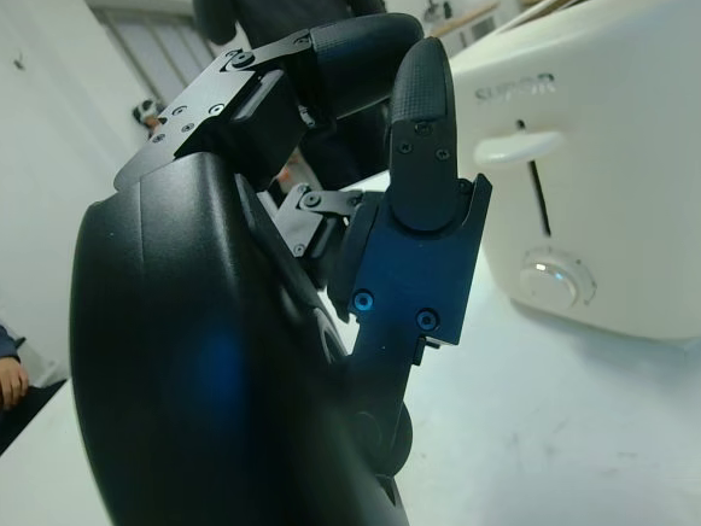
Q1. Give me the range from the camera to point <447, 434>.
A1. 0.203 m.

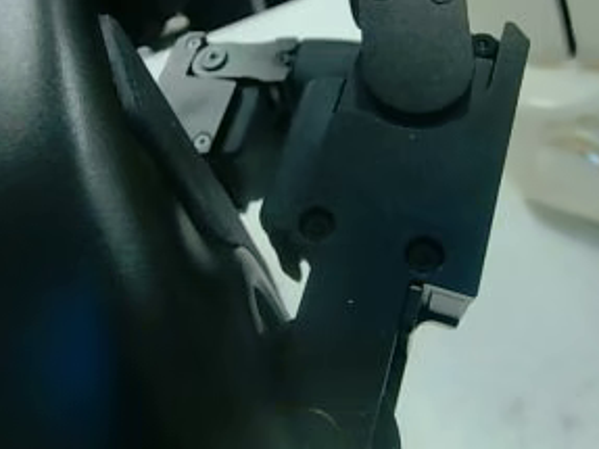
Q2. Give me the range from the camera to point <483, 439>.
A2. 0.212 m.

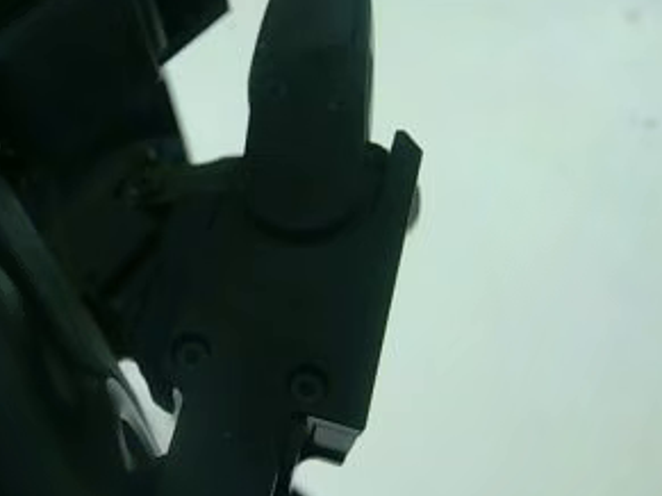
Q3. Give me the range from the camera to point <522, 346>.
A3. 0.389 m.

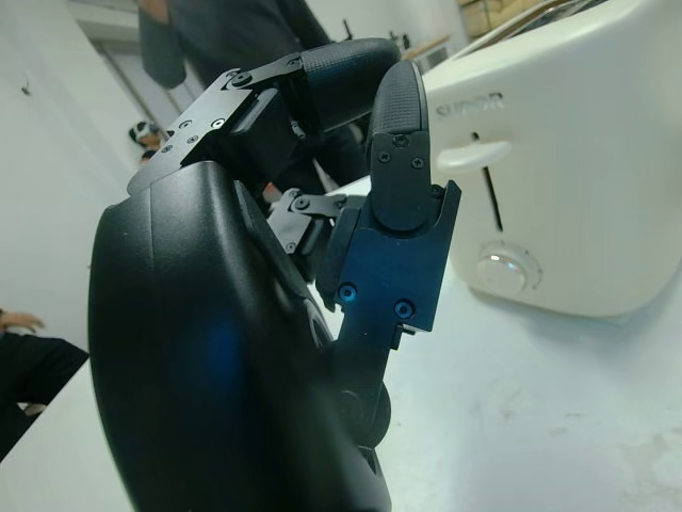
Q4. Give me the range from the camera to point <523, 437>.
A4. 0.163 m.

